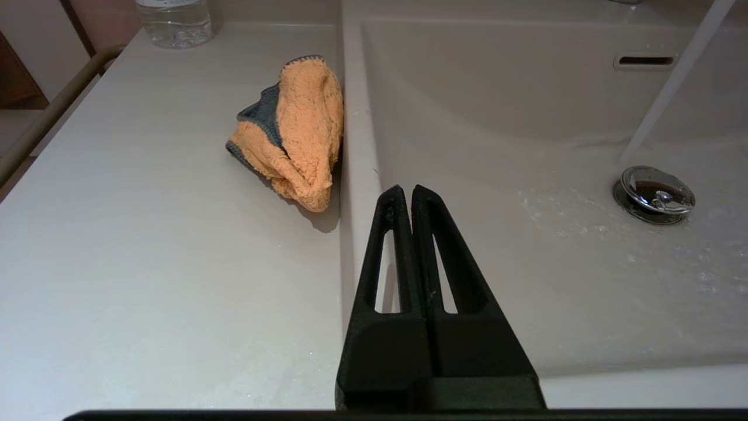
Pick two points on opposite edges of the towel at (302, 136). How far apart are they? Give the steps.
Actual size ≈ 7.2 cm
Edges: (266, 179), (341, 92)
Size in the image = √((341 − 266)² + (179 − 92)²) = 115 px
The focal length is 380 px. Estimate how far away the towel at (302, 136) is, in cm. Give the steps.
Distance = focal length × actual size / size in the image = 380 × 7.2 / 115 = 23.8 cm
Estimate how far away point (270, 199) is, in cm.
26.6
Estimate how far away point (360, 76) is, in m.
0.248
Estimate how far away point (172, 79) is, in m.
0.365
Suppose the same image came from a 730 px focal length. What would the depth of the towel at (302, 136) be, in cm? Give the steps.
Distance = focal length × actual size / size in the image = 730 × 7.2 / 115 = 45.7 cm
